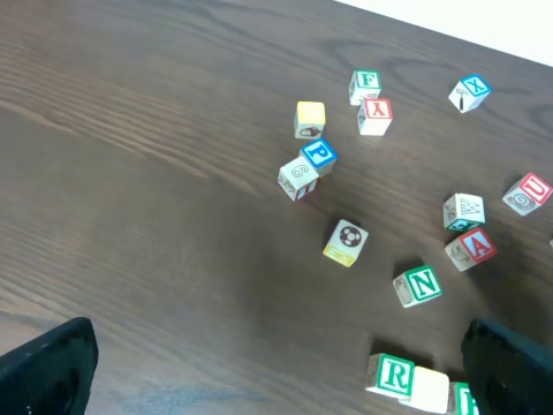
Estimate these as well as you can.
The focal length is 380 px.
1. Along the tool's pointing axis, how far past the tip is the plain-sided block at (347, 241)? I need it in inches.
9.2in.
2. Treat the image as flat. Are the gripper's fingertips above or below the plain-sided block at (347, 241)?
Below.
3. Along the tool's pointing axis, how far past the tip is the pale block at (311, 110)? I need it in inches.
14.0in.
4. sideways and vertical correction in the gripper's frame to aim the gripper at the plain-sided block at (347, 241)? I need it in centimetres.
Right by 6.7cm, then down by 11.2cm.
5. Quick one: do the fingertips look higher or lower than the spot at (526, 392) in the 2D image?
Higher.
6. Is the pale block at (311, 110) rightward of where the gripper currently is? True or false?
True.
